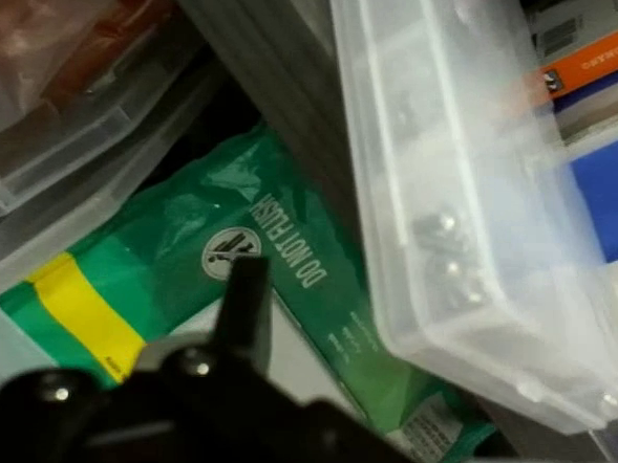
From the camera, how far is the point at column 410, row 185? The point at column 410, row 185 has a depth from the camera of 152 millimeters.
How far is it from the point at column 349, row 169 over to the point at column 410, row 185? Measured in 3D, the distance from the point at column 349, row 169 to the point at column 410, row 185 is 46 millimeters.
Depth-wise, which is further back, the point at column 370, row 85 or the point at column 126, row 300? When the point at column 370, row 85 and the point at column 126, row 300 are compared by camera distance, the farther is the point at column 126, row 300.
